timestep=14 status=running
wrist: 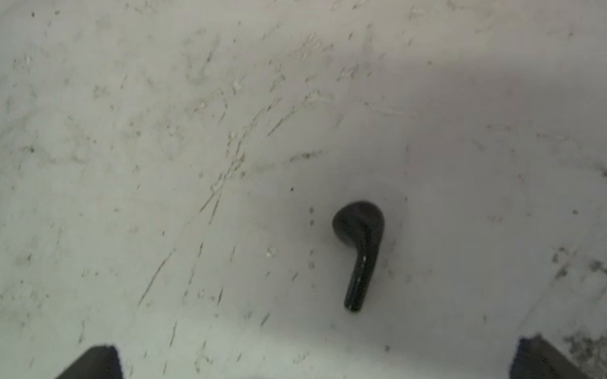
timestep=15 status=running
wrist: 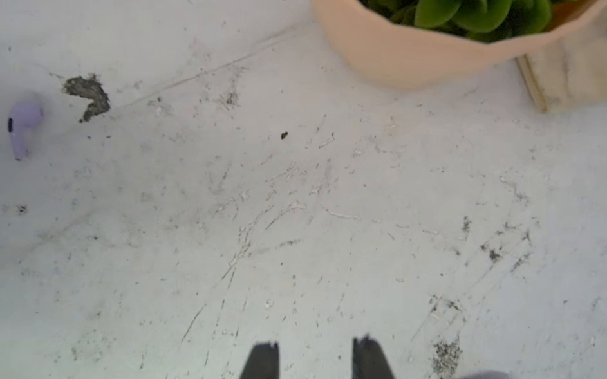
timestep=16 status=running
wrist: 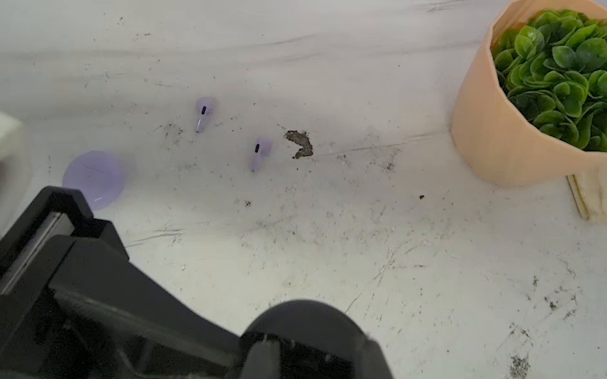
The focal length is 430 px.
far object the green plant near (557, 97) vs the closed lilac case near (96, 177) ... The closed lilac case.
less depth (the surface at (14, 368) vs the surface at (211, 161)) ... The surface at (14, 368).
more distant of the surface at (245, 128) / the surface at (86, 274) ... The surface at (245, 128).
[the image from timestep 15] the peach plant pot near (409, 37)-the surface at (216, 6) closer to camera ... The peach plant pot near (409, 37).
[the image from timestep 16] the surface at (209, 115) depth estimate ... 42.1 cm.
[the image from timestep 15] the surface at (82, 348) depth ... 26.4 cm.
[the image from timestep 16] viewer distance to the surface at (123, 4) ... 45.3 cm.
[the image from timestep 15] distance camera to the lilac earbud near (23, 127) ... 26.0 cm.
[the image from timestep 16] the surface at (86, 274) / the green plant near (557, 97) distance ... 33.1 cm.
